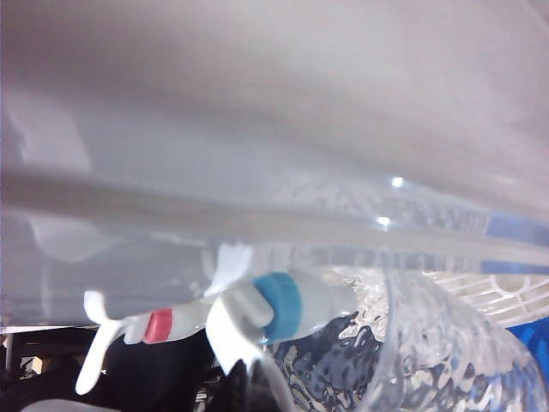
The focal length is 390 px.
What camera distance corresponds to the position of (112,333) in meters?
0.199

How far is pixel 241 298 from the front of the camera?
124mm

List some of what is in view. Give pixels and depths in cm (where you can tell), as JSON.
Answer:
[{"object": "red-banded tap", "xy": [159, 326], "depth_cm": 20.2}, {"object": "vertical switch", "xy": [227, 267]}, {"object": "cold water outlet", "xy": [288, 305]}]

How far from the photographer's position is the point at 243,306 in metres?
0.121

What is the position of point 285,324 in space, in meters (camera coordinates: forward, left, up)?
(0.127, -0.002, -0.039)

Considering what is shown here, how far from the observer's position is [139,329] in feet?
0.662

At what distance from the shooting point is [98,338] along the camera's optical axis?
7.86 inches

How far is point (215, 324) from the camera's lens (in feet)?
0.388

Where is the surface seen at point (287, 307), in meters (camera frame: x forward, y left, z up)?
(0.128, -0.003, -0.034)

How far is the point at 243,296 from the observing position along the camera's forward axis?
125mm

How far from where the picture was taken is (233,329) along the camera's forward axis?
4.39 inches
